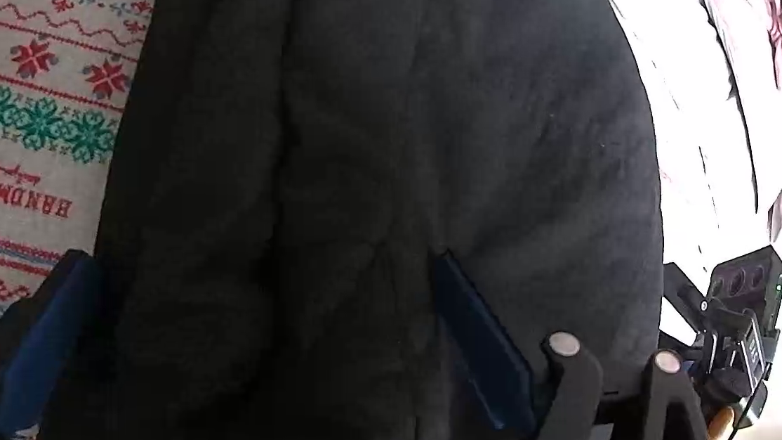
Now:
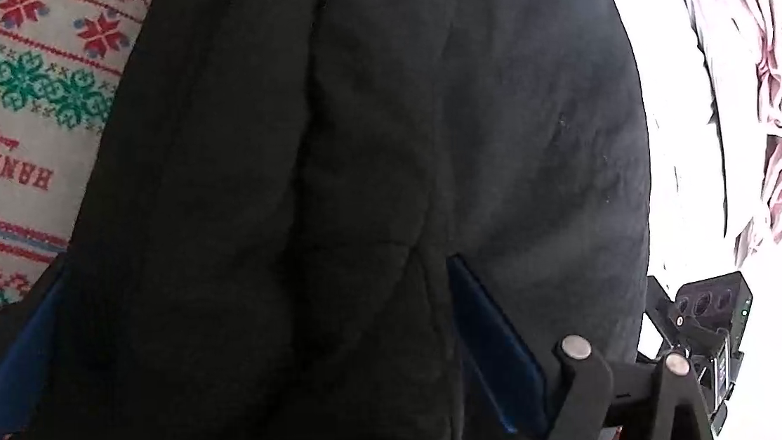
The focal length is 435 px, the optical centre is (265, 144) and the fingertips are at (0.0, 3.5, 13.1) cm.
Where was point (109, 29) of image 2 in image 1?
[114, 73]
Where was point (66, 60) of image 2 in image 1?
[77, 103]
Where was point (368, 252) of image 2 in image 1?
[334, 251]
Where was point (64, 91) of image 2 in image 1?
[78, 131]
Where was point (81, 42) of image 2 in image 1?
[90, 86]
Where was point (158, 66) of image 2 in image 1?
[148, 98]
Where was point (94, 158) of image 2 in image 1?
[104, 187]
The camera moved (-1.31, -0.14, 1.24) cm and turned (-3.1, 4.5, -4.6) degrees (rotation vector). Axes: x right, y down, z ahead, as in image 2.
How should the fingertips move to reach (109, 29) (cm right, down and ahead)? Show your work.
Same point in image 1: (114, 73)
Lens distortion: small
Without the rotation = (114, 73) rotated by (3.1, -4.5, 4.6) degrees = (80, 32)
Disparity in x = 80 - 109 = -29 px
Pixels from centre = 80 - 265 = -185 px
Depth = (focal length * move right - pixels from centre * move ahead) / disparity = (435 * (-1.31) - (-185) * 1.24) / (-29) = (-569.85 - (-229.4)) / (-29) = -340.45 / (-29) = 11.7 cm
Right of the camera: about -4.5 cm
Down from the camera: about -3.3 cm
Offset = (right, down, depth) - fingertips = (-4.5, -3.3, 11.7) - (0.0, 3.5, 13.1) = (-4.5, -6.8, -1.4) cm
Is that point where the fingertips would close? no
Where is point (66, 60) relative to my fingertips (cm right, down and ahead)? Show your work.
Same point in image 1: (77, 103)
Lens distortion: too large to triangulate
Depth: about 11.3 cm
Right of the camera: about -5.7 cm
Down from the camera: about -2.4 cm
Offset = (right, down, depth) - fingertips = (-5.7, -2.4, 11.3) - (0.0, 3.5, 13.1) = (-5.7, -5.9, -1.8) cm
Is that point where the fingertips would close? no
